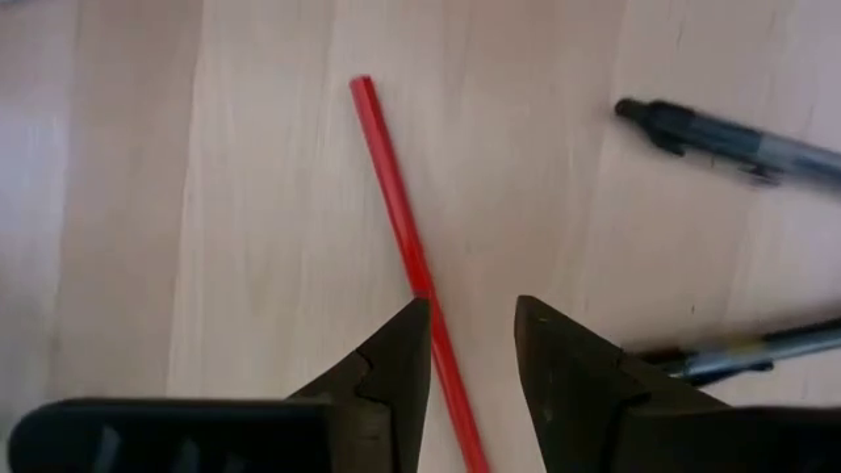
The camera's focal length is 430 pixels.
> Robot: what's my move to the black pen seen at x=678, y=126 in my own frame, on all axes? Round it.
Approximately 0.07 meters to the right, 0.04 meters up and 0.03 meters forward.
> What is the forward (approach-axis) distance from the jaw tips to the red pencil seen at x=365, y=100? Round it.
That'd be 0.05 meters.
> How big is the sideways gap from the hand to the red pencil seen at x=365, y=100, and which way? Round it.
Around 0.03 meters to the left.
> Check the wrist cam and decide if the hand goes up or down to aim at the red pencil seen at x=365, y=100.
Camera frame says up.
